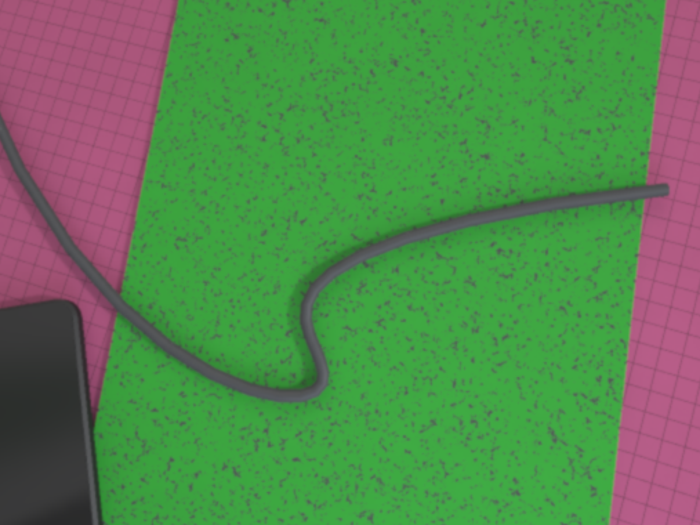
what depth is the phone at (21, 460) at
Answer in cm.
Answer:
Around 29 cm
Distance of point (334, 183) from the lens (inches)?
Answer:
Around 12 in
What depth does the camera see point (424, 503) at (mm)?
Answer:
Around 284 mm
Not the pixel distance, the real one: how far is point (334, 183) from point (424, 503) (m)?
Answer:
Around 0.15 m
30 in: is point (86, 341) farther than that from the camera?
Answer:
No
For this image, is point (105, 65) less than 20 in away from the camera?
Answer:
Yes
